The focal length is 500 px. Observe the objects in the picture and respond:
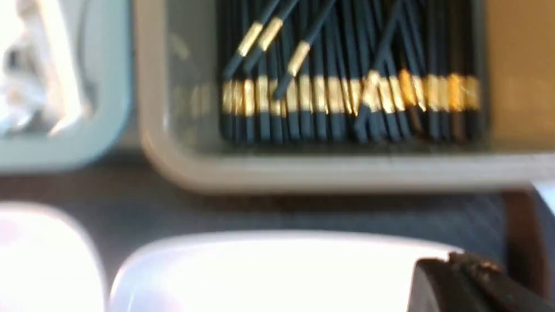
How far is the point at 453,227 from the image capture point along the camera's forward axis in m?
0.317

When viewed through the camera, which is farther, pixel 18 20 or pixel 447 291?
pixel 18 20

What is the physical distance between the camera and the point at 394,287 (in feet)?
1.032

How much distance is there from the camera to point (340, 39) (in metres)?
0.306

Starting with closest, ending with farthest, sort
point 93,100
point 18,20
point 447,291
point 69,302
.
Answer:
point 447,291, point 93,100, point 18,20, point 69,302

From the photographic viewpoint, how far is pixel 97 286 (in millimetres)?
289

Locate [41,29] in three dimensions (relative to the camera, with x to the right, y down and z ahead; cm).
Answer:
(-12.2, -6.6, 26.1)

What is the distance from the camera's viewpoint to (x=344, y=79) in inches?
11.94

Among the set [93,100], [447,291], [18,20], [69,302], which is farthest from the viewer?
[69,302]

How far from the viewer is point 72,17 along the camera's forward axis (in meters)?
0.254

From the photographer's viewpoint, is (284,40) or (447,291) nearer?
(447,291)

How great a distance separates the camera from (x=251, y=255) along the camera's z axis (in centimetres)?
31.0

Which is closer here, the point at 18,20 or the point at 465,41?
the point at 18,20

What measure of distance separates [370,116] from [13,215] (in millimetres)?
213

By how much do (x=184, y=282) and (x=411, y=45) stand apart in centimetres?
20.0

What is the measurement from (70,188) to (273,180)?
15.6 cm

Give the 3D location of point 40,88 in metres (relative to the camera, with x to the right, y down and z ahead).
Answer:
(-0.123, -0.035, 0.261)

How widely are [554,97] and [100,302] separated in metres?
0.273

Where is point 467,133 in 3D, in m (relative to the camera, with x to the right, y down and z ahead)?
(0.109, -0.013, 0.297)

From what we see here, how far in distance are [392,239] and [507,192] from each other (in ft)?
0.267

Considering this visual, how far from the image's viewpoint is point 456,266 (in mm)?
105

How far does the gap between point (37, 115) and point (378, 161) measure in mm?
173

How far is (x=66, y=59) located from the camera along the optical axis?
247mm
